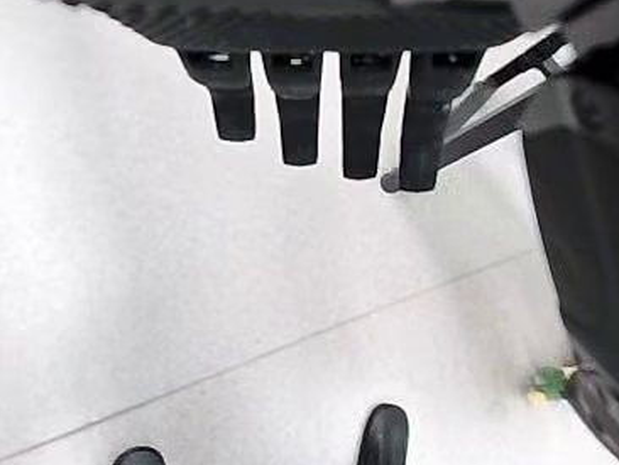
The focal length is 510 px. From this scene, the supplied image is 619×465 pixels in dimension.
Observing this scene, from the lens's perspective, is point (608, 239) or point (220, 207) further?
point (220, 207)

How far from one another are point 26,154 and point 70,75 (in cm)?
11.0

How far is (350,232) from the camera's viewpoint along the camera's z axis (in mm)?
703

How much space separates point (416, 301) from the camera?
28.16 inches

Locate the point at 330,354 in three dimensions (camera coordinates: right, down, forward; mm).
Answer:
(27, 154, 661)

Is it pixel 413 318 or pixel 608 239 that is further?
pixel 413 318

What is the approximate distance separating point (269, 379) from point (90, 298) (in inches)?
8.98

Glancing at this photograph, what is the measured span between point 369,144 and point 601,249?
107mm

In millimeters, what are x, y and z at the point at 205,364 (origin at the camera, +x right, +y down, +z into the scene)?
(-122, 154, 614)

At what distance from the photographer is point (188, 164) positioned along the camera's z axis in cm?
64.7

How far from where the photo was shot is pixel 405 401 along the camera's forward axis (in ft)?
2.23

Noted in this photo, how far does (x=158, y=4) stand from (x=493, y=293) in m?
0.77

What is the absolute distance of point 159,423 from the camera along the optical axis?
0.59 metres

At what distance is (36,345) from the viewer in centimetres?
56.6

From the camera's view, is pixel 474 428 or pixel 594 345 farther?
pixel 474 428

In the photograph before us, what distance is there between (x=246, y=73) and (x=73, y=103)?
22.05 inches

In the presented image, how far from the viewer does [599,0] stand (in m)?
0.05

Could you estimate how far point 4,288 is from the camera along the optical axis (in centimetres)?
56.6

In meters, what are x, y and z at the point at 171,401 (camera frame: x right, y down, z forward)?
(-0.156, 0.191, 0.597)

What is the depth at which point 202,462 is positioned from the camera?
0.60m
